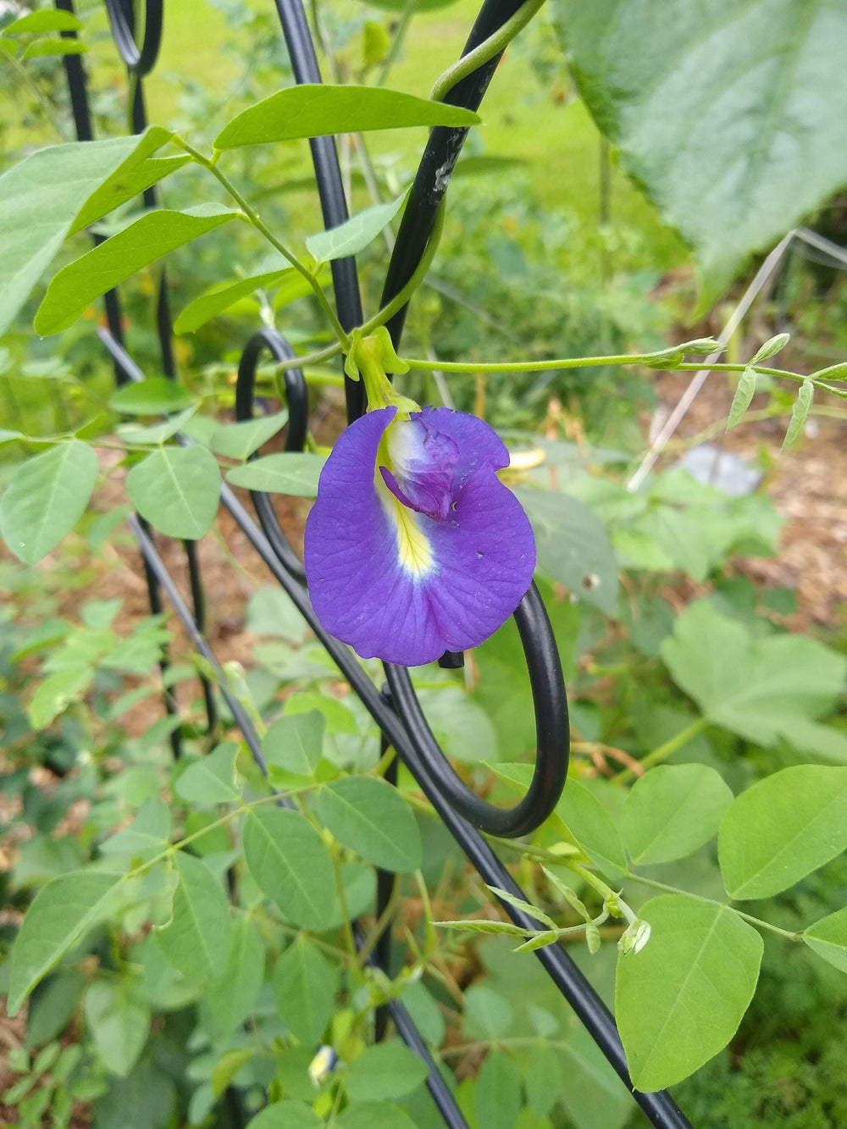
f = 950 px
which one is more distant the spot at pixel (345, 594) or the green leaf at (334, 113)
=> spot at pixel (345, 594)
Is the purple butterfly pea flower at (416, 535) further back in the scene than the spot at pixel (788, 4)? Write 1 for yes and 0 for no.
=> 1
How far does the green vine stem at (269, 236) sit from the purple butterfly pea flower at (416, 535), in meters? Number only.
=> 0.062
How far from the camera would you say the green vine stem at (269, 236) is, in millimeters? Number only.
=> 175
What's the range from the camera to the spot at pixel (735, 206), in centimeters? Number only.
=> 12.0
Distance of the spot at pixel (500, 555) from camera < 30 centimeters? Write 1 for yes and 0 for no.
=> 1
